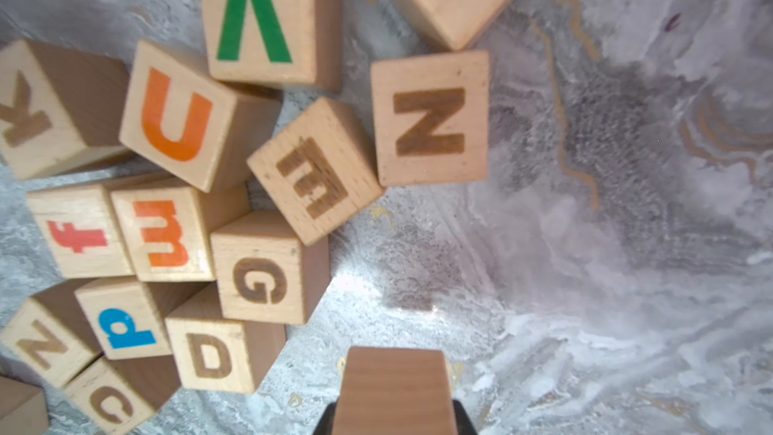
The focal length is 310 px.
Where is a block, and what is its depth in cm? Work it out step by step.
Location: (430, 92)
Edges: (375, 122), (488, 115)
Apparent span = sqrt((488 - 375)**2 + (122 - 115)**2) = 113 px
Real span ~ 3.0 cm
Distance = focal length * real span / apparent span = 310 * 3.0 / 113 = 8.2 cm
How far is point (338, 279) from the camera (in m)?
0.133
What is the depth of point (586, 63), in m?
0.100
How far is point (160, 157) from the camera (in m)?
0.093
